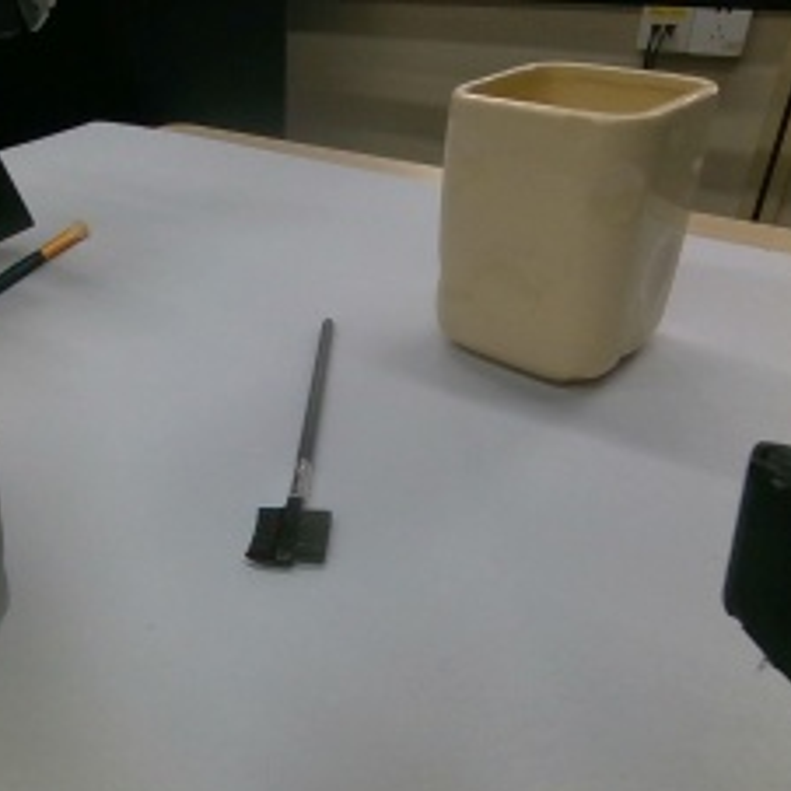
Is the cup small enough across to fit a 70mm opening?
No

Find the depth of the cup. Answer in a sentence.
The camera is 261mm from the cup.

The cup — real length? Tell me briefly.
139mm end to end.

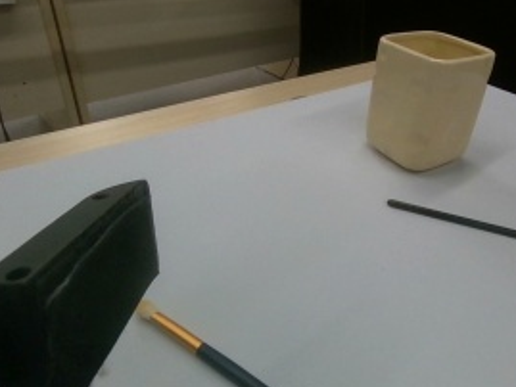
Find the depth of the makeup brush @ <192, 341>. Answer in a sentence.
The camera is 221mm from the makeup brush @ <192, 341>.

